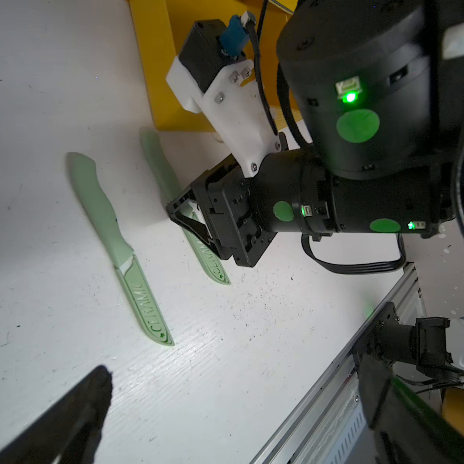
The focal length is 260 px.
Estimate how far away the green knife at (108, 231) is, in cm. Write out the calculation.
Actual size ≈ 16.7 cm
Edges: (73, 152), (157, 342)
Size in the image = √((157 - 73)² + (342 - 152)²) = 208 px
Depth = focal length × actual size / size in the image = 260 × 16.7 / 208 = 20.9 cm
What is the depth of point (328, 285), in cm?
43.3
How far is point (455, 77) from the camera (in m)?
0.086
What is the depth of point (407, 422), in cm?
7.0
